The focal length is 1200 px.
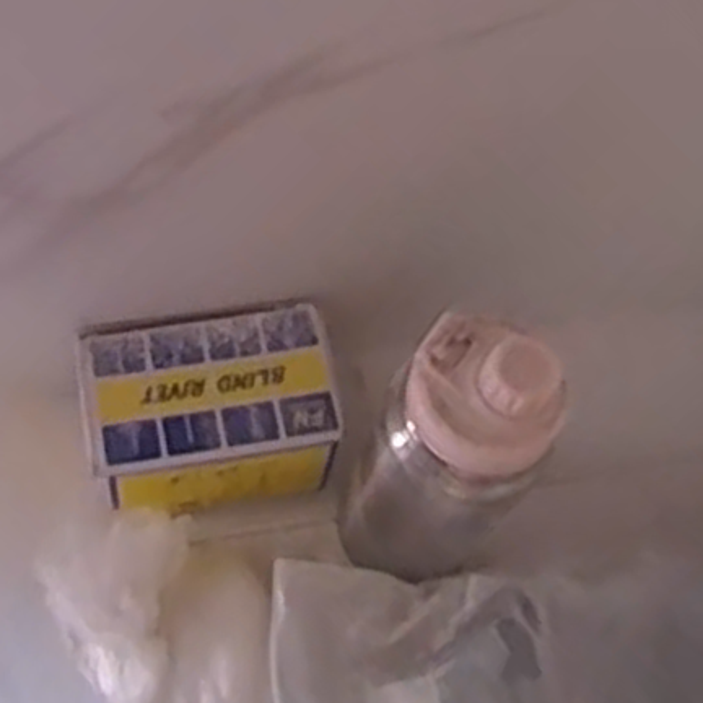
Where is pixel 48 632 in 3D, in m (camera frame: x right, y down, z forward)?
(-0.171, 0.157, 0.670)

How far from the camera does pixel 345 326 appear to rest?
2.350 ft

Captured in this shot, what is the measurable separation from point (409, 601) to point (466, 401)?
0.179 meters

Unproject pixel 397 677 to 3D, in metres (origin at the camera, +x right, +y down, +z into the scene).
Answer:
(0.023, 0.170, 0.638)

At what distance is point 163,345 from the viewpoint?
2.168 feet

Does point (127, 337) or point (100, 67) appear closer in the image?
point (100, 67)

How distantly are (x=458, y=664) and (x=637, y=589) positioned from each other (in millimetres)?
113

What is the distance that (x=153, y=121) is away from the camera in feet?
1.643

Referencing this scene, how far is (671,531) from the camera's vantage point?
28.91 inches

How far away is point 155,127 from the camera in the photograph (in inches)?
19.88

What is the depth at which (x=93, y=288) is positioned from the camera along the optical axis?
0.647m

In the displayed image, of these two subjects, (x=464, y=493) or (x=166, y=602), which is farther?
(x=166, y=602)

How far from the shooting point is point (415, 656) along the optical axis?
64.4 centimetres

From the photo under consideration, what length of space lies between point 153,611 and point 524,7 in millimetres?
351

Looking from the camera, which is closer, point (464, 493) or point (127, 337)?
point (464, 493)

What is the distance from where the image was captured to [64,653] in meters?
0.667

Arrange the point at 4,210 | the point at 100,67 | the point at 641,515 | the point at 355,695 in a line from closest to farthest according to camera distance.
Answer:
1. the point at 100,67
2. the point at 4,210
3. the point at 355,695
4. the point at 641,515

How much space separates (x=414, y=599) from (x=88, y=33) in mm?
350

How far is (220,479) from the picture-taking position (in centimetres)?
66.6

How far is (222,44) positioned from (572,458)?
1.290ft

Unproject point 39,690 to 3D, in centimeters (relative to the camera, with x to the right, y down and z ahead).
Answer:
(-17.3, 18.8, 66.3)

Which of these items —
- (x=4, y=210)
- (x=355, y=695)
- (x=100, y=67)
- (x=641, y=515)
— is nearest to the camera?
(x=100, y=67)

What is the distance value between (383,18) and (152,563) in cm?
31.4
